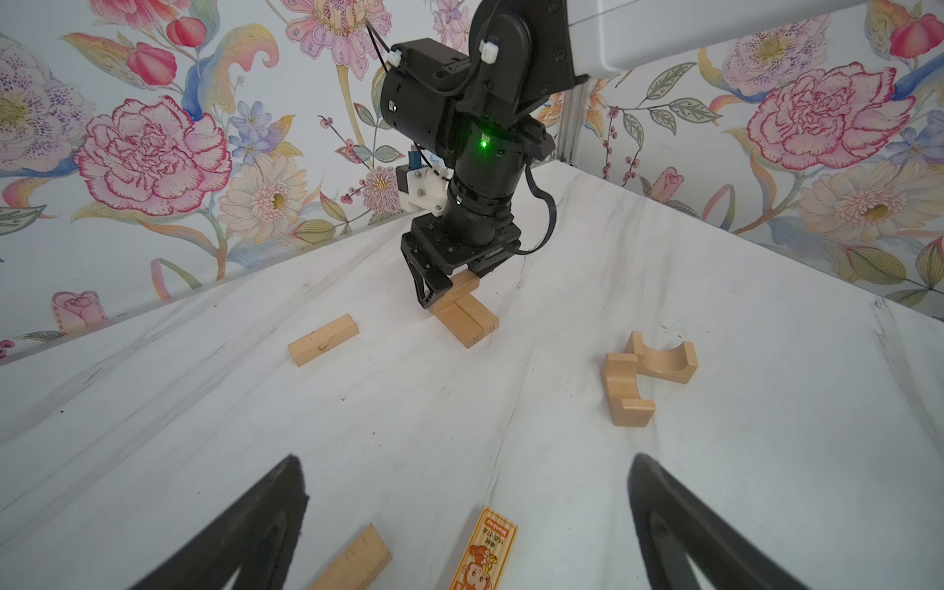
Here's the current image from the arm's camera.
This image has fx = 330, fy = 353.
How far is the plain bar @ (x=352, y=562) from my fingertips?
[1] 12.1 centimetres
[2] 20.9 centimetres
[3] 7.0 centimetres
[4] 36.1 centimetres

2

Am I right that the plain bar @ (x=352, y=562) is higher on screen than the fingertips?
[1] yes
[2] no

2

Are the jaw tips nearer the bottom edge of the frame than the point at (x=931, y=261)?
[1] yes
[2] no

1

